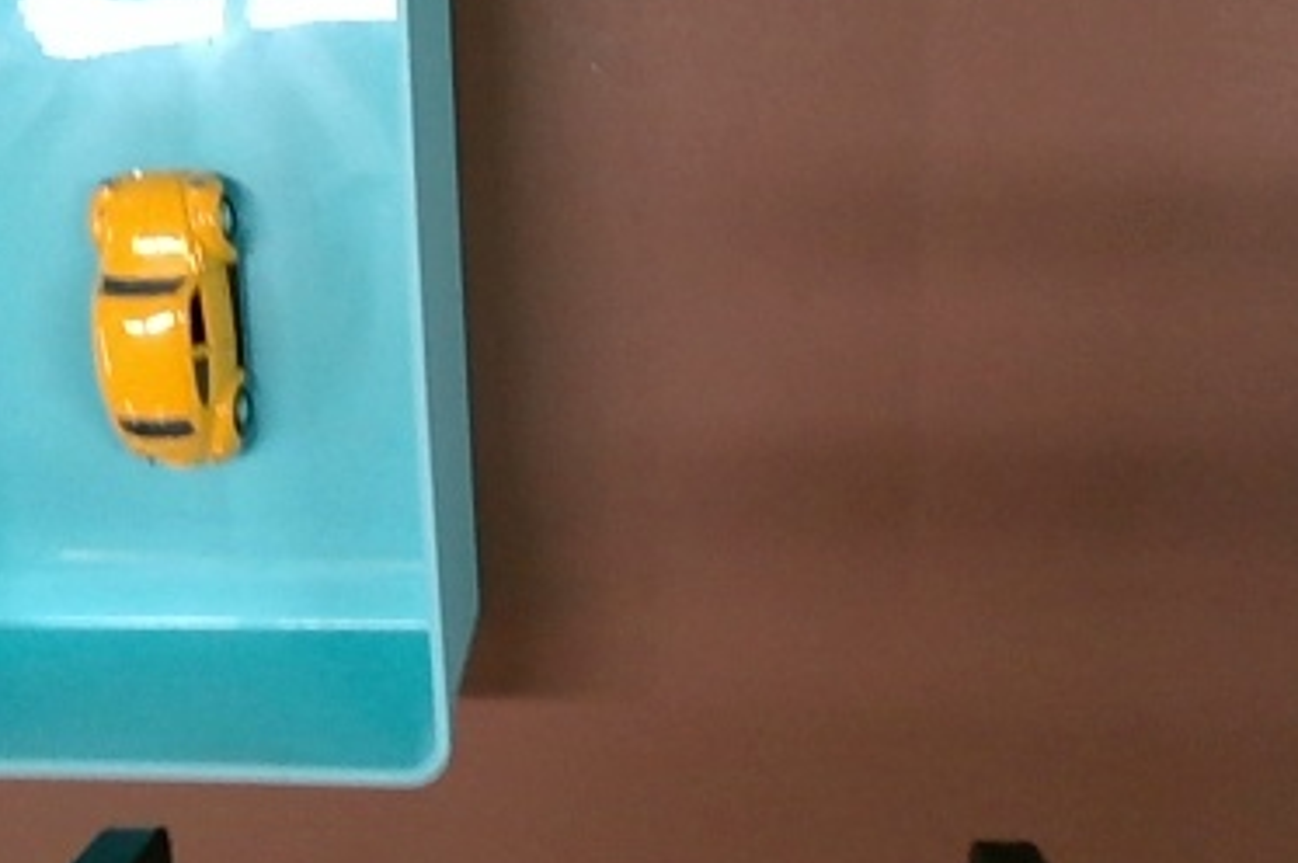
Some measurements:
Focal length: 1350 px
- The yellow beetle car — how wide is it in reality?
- 4.8 centimetres
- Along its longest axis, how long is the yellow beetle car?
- 10.4 centimetres
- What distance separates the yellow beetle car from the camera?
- 46.2 centimetres
